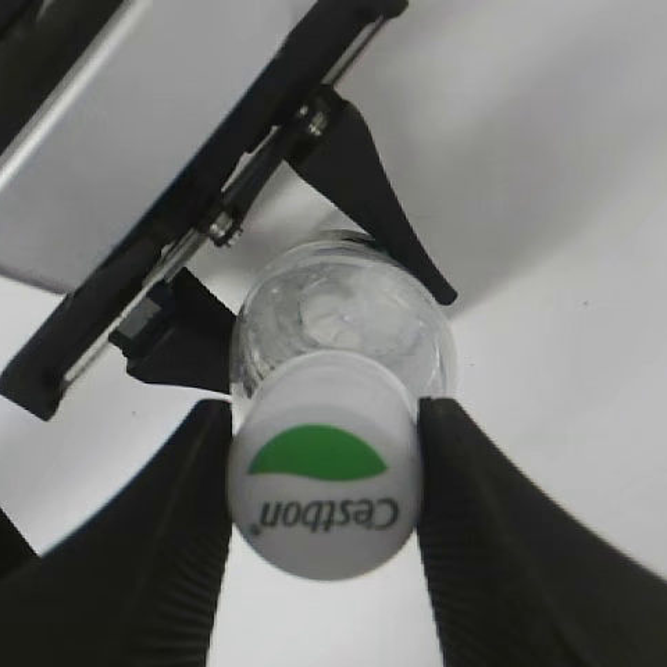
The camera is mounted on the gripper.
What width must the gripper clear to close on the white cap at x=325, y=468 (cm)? 3.0 centimetres.
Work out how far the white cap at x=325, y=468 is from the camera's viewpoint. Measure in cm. 10.2 centimetres.
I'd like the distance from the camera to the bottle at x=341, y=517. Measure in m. 0.104 metres.
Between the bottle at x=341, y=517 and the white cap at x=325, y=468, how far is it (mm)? 8 millimetres.
